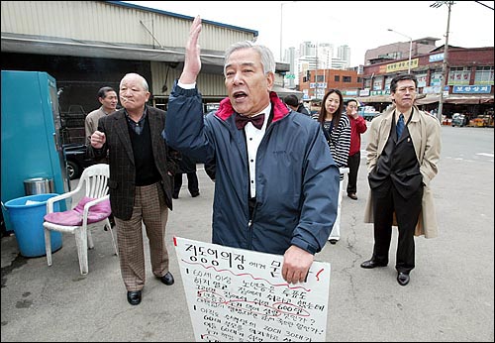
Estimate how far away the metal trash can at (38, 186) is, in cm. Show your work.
Endpoints: (24, 187), (53, 184)
True span ~ 31.6 cm
Span in the image = sqrt((53 - 24)**2 + (187 - 184)**2) = 29 px
Focal length ~ 310 px
Depth = focal length * true span / span in the image = 310 * 31.6 / 29 = 337.8 cm
